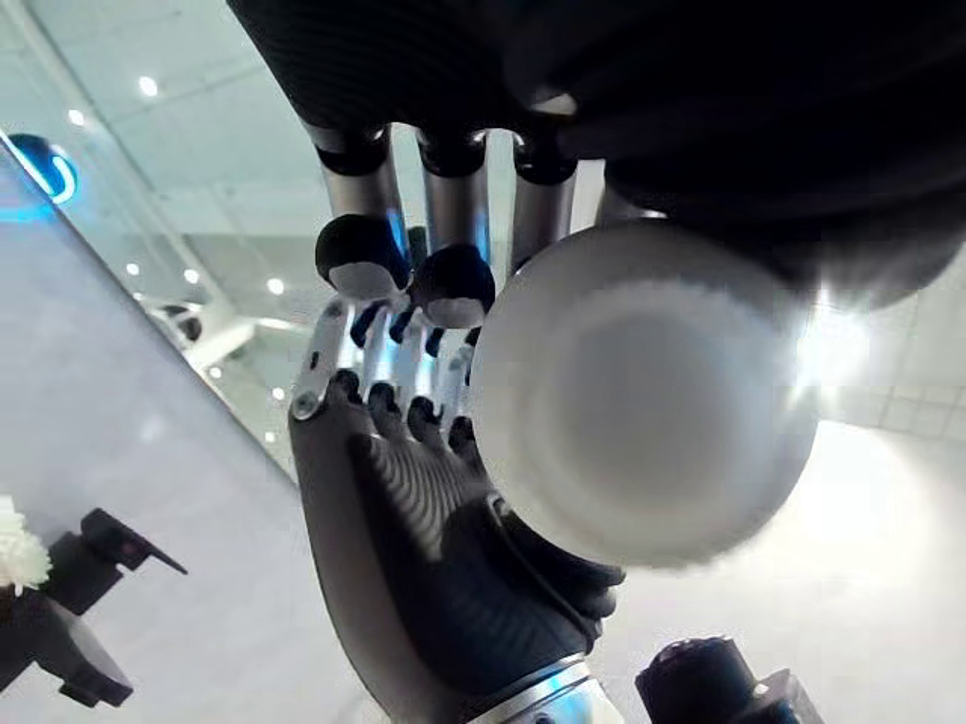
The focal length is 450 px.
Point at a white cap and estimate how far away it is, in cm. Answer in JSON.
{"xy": [645, 423], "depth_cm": 6.8}
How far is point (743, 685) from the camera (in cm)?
9.1
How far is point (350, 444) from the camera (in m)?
0.108
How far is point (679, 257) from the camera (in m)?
0.063
